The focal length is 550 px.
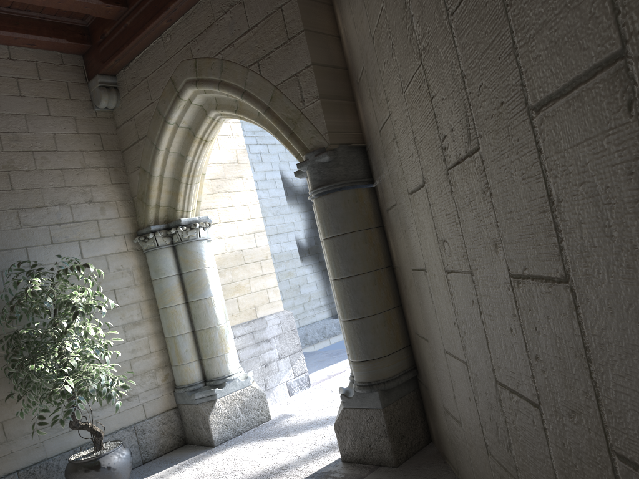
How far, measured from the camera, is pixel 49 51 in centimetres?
412

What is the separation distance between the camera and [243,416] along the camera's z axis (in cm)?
434

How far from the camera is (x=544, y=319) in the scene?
1.25 metres

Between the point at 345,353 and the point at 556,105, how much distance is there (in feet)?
19.6

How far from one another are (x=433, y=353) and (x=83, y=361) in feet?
7.98

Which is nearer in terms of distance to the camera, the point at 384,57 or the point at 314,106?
the point at 384,57

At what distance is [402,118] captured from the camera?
2.14m

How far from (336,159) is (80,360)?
1917mm

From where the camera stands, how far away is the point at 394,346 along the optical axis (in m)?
3.05

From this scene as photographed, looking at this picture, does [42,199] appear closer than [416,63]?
No

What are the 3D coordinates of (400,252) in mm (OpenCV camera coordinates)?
(414, -66, 2832)

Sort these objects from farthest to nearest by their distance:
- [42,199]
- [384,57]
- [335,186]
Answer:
1. [42,199]
2. [335,186]
3. [384,57]

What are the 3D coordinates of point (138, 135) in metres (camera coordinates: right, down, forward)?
(-1.37, -0.98, 4.20)

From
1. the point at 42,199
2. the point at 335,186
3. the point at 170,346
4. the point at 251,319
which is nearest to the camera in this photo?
the point at 335,186

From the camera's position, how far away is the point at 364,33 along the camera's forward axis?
8.13ft

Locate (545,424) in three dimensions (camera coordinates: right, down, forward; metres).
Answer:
(0.57, 0.40, 1.39)

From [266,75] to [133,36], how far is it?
124cm

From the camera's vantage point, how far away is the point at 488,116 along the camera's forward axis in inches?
51.0

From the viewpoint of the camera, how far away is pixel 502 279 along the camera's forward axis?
57.4 inches

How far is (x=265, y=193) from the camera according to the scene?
807 centimetres

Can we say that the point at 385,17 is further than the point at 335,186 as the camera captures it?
No

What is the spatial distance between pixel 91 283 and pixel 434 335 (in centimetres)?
225

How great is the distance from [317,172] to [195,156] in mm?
1452
